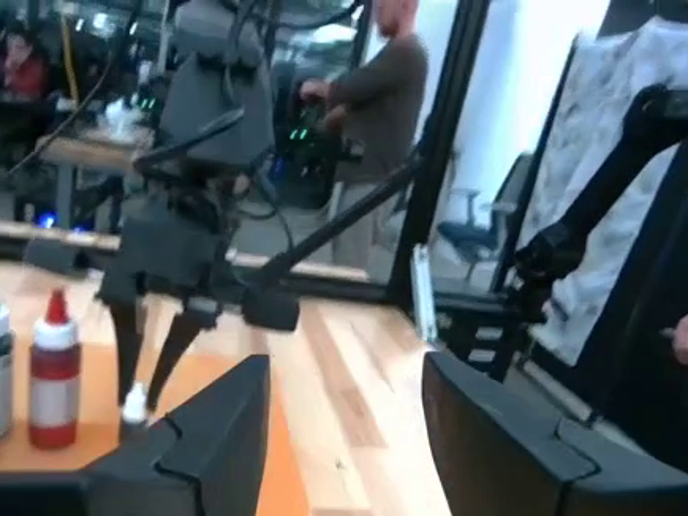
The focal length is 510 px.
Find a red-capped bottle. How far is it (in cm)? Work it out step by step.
Position in the image: (56, 350)
Edges: (30, 368), (79, 370)
Apparent size = √((79 − 30)² + (370 − 368)²) = 49 px
Actual size ≈ 3.2 cm
Distance from the camera = focal length × actual size ÷ apparent size = 510 × 3.2 ÷ 49 = 33.3 cm
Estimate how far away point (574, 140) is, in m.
2.747
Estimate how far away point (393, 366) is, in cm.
63.3
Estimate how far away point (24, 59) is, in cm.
346.0
